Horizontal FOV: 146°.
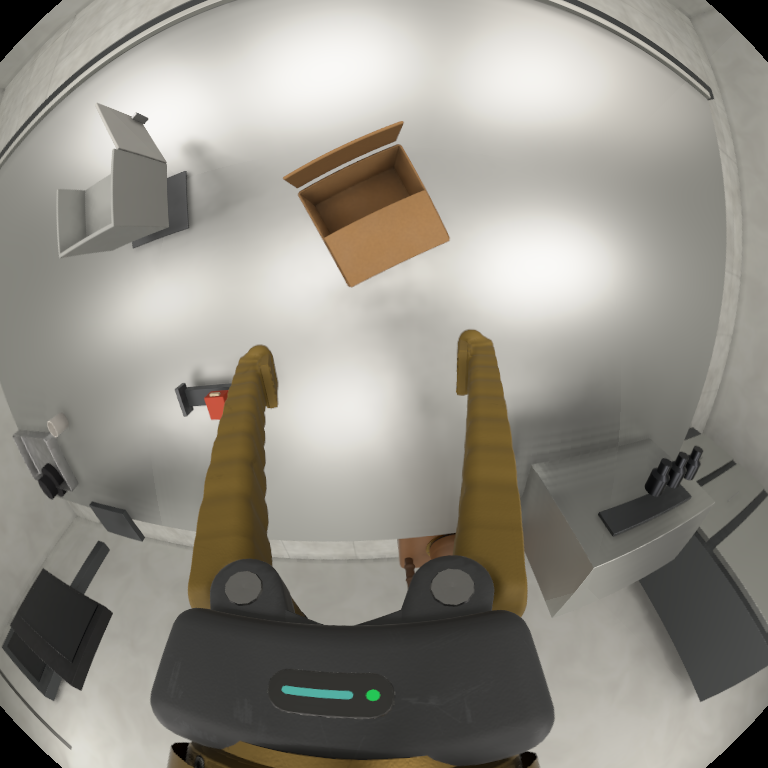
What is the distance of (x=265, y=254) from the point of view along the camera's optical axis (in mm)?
542

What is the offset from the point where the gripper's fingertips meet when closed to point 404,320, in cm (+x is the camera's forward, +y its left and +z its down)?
(38.0, -5.7, -11.2)

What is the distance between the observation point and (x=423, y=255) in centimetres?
55.9

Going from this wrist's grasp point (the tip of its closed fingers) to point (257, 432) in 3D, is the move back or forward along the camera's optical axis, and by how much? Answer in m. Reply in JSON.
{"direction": "back", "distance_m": 0.100}

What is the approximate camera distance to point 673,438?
818 millimetres

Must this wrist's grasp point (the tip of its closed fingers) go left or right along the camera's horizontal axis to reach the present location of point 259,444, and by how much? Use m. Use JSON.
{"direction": "left", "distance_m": 0.044}

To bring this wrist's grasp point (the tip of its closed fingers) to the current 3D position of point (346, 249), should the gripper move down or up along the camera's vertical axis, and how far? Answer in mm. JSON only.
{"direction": "up", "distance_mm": 185}

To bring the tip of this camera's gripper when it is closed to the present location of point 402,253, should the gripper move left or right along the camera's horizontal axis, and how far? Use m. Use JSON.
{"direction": "right", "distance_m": 0.043}

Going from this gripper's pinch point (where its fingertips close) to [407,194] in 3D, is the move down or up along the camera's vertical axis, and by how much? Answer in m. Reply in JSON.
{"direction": "up", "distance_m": 0.347}

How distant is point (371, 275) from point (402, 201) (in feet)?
0.414

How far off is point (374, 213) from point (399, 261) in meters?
0.084

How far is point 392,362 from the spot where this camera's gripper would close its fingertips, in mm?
419

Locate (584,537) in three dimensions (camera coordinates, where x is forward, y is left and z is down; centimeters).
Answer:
(52.5, -46.2, 35.4)

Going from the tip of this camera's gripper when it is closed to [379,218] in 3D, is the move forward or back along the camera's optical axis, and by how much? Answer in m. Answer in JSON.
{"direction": "forward", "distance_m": 0.173}

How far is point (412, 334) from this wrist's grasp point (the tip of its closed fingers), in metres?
0.409

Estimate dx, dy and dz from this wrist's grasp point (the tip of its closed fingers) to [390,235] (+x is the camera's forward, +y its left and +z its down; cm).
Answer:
(18.5, -2.4, -20.5)

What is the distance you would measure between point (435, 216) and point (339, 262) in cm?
16.4

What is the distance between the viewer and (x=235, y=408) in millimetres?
139

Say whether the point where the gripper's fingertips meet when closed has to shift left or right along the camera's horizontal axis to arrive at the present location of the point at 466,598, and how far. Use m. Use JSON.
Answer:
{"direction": "right", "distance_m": 0.031}

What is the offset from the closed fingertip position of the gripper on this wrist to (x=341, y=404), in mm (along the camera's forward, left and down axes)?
(454, 83, 66)
